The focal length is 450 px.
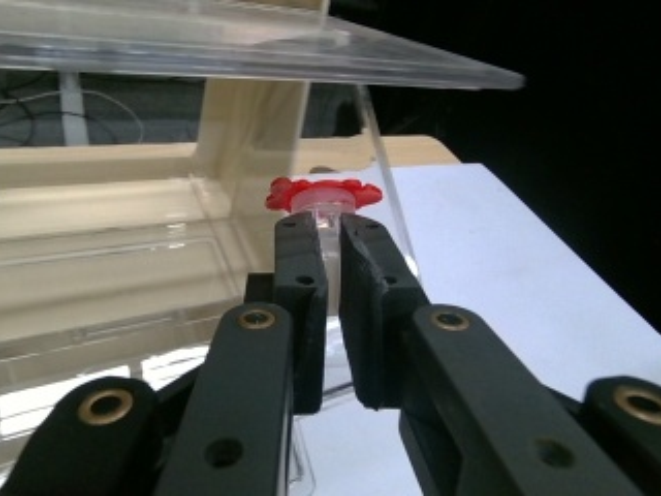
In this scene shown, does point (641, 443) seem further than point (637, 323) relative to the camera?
No

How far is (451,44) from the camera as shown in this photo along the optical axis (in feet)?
4.499

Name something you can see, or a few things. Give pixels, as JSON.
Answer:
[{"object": "red cap", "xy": [323, 191]}]

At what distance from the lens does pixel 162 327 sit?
0.625ft

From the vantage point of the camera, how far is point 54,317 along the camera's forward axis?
178 millimetres

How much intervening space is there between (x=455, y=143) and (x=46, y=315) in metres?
1.424

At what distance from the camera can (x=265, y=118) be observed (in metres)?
0.200

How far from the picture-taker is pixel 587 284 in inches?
21.30

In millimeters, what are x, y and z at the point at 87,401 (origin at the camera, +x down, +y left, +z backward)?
(21, 33, -59)

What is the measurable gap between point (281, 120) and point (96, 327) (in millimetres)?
117

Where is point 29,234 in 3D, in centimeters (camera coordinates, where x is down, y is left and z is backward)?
(-0.6, 13.9, -19.7)

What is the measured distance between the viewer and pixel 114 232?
0.697 feet

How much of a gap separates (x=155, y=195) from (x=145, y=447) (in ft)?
0.660

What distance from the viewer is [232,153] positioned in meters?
0.234

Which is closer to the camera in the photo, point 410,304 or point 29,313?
point 410,304

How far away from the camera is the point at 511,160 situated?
4.175 feet

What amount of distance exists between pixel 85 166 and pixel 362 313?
0.199 m

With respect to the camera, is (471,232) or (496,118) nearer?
(471,232)
